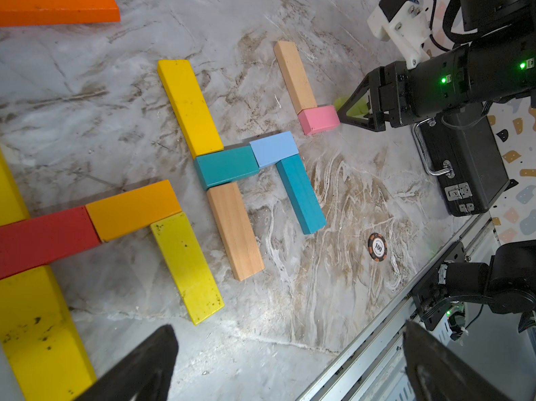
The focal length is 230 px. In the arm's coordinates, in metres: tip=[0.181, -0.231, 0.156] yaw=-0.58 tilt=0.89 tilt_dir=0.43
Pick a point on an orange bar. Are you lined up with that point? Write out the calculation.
Orange bar: pixel (83, 10)
Going straight down, the gripper lands at: (209, 300)
Offset right in the image ≈ -0.120 m
Offset up in the image ≈ 0.223 m
Image right, in the arm's axes = (cos(yaw), sin(yaw)) = (cos(-0.58), sin(-0.58)) = (0.836, -0.548)
Image up, in the arm's axes = (-sin(yaw), cos(yaw)) = (0.548, 0.836)
Move = offset right × image right + offset up × image up = -0.120 × (0.836, -0.548) + 0.223 × (0.548, 0.836) = (0.022, 0.252) m
New position = tip + move = (0.181, -0.231) + (0.022, 0.252) = (0.203, 0.021) m
Length of the move = √(0.022² + 0.252²) = 0.253 m
Lined up (within 0.02 m)? 0.253 ≥ 0.02, so no
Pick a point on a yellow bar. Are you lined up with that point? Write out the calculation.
Yellow bar: pixel (180, 249)
Going straight down, the gripper lands at: (209, 300)
Offset right in the image ≈ -0.027 m
Offset up in the image ≈ 0.041 m
Image right, in the arm's axes = (cos(yaw), sin(yaw)) = (cos(-0.58), sin(-0.58)) = (0.836, -0.548)
Image up, in the arm's axes = (-sin(yaw), cos(yaw)) = (0.548, 0.836)
Move = offset right × image right + offset up × image up = -0.027 × (0.836, -0.548) + 0.041 × (0.548, 0.836) = (0.000, 0.049) m
New position = tip + move = (0.181, -0.231) + (0.000, 0.049) = (0.181, -0.182) m
Length of the move = √(0.000² + 0.049²) = 0.049 m
Lined up (within 0.02 m)? 0.049 ≥ 0.02, so no
